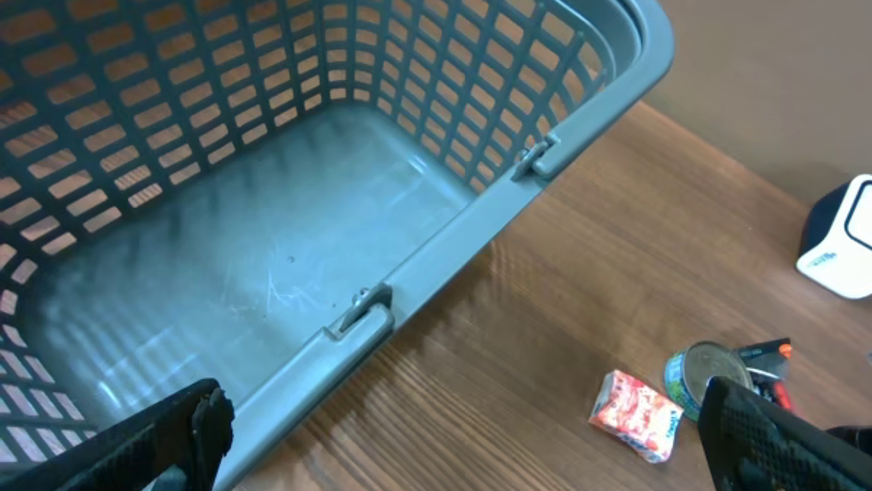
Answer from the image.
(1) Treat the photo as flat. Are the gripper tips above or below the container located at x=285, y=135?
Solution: below
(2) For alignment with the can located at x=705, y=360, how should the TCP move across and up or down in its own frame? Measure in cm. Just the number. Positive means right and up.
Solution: 23.4, -23.7
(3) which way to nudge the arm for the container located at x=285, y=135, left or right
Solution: left
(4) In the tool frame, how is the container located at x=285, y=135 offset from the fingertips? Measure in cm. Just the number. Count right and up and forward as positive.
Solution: -18.2, -4.4, 39.9
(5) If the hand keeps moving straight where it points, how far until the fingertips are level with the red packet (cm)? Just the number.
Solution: 23.2
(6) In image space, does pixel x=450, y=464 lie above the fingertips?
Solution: no
